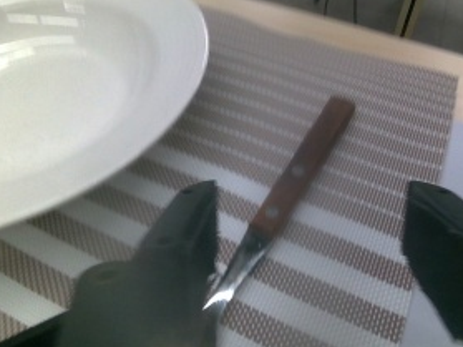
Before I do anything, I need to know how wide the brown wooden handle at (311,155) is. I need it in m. About 0.013 metres across.
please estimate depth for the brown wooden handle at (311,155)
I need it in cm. The brown wooden handle at (311,155) sits about 18.1 centimetres away.
